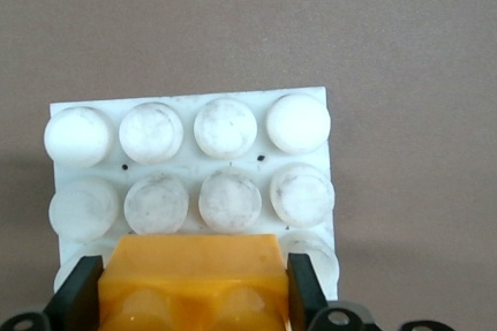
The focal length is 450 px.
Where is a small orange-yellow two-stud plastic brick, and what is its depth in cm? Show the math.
Location: (186, 299)
Edge pixels: (100, 306), (286, 306)
Span in pixels = 286 - 100 = 186 px
Actual span ≈ 5.8 cm
Distance from the camera = focal length · actual span / span in pixels = 450 · 5.8 / 186 = 14.0 cm
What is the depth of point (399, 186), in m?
0.21
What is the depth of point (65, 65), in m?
0.21
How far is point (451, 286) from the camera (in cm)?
21.5
